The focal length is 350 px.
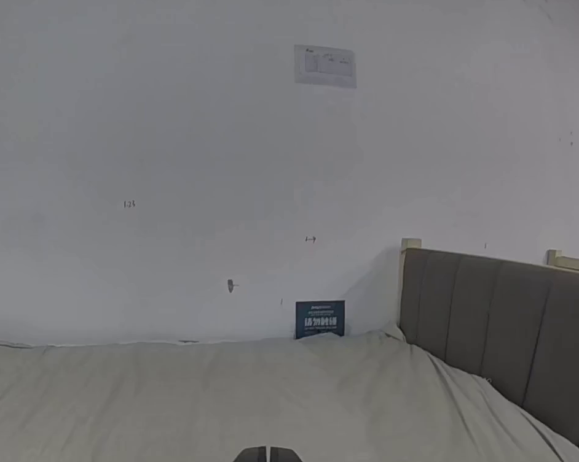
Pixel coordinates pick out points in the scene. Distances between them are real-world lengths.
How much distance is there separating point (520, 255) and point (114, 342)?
1.708 m

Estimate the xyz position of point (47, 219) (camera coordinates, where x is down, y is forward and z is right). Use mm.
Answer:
(-79, 1055, -856)

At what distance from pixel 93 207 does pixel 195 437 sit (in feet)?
2.935

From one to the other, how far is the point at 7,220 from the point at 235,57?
1.021 m

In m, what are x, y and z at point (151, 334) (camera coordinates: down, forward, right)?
(0.345, 1.107, -0.480)

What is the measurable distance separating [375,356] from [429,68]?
45.00 inches

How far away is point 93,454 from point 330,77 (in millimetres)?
1306

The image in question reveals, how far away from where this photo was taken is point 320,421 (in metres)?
0.564

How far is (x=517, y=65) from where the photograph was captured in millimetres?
1365

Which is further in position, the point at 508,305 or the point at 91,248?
the point at 91,248

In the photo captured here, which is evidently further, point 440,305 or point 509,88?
point 509,88

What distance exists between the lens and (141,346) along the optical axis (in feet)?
3.217

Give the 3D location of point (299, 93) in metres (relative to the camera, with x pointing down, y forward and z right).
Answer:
(-0.494, 1.203, 0.039)

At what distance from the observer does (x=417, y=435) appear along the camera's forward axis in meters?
0.491

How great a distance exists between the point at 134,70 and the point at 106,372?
101.2cm

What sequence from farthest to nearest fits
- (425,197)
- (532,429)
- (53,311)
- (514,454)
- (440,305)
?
(425,197)
(53,311)
(440,305)
(532,429)
(514,454)

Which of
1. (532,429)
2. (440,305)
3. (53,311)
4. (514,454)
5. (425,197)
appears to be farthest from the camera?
(425,197)

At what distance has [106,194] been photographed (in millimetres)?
1093

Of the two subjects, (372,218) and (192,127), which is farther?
(372,218)

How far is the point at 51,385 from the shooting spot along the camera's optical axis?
649 mm

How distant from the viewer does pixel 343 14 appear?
48.43 inches

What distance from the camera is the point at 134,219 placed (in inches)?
43.66

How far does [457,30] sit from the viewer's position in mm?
1313
